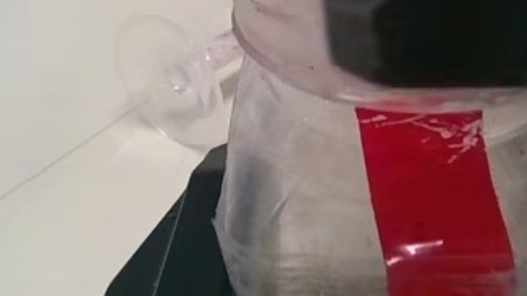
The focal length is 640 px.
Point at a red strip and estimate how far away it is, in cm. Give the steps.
Location: (445, 241)
Endpoints: (388, 294), (512, 279)
Apparent span = sqrt((512 - 388)^2 + (294 - 279)^2) = 125 px
Actual span: about 1.1 cm
Distance from the camera = focal length * actual span / apparent span = 640 * 1.1 / 125 = 5.6 cm
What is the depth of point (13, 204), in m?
0.28
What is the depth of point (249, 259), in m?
0.06
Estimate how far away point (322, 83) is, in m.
0.06
